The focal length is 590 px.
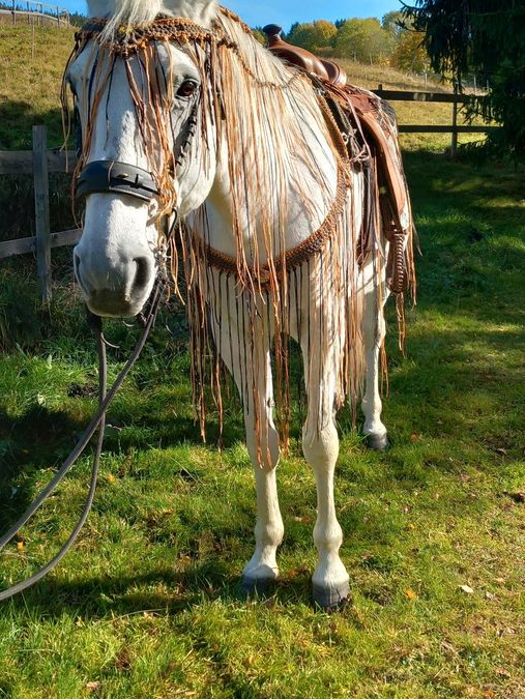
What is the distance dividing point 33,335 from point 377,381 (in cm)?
291

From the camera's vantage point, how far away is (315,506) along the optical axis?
3.37m

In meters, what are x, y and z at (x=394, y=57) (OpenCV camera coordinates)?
(9.56, -21.22, 40.96)

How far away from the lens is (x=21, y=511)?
3.33 m

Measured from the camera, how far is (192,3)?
156cm

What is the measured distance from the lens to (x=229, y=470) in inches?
146

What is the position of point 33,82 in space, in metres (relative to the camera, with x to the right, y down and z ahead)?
(-6.09, -7.13, 15.48)

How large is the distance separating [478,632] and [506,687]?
26 cm

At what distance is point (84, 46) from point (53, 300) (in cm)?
421

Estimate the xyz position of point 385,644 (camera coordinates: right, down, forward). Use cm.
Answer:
(50, 119, 249)

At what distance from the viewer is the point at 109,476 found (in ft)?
11.9

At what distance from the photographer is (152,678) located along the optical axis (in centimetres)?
234

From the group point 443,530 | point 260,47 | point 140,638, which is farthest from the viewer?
point 443,530

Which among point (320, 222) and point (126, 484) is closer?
point (320, 222)

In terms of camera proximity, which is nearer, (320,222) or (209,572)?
(320,222)

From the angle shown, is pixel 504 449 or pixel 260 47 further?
pixel 504 449

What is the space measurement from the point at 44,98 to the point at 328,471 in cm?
1408

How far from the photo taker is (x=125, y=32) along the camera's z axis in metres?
1.43

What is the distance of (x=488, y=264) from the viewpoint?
7821 mm

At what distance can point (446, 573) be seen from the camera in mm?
2880

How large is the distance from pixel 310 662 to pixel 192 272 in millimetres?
1566

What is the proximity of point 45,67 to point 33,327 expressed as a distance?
15325 millimetres

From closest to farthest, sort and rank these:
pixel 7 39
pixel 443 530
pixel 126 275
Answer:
pixel 126 275, pixel 443 530, pixel 7 39
